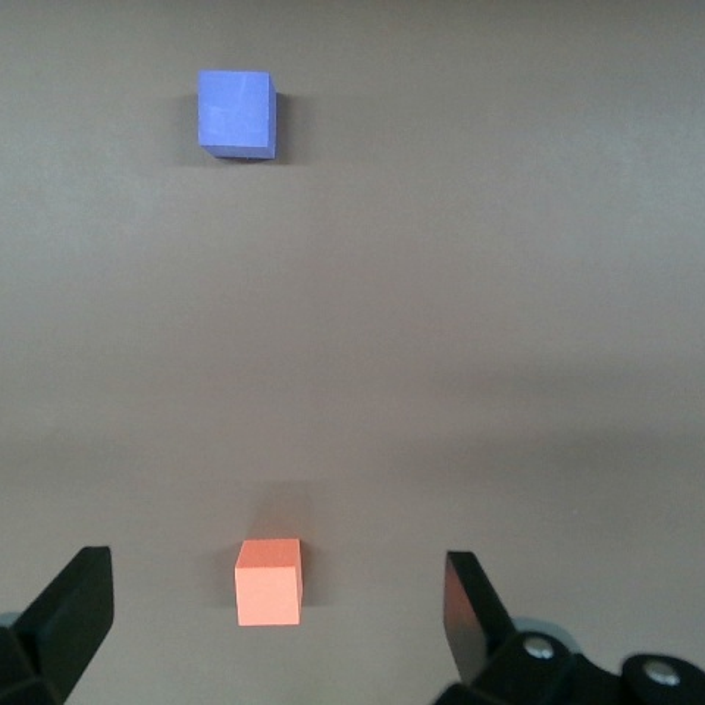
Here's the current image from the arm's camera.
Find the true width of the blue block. 6.4 cm
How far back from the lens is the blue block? 47.5 cm
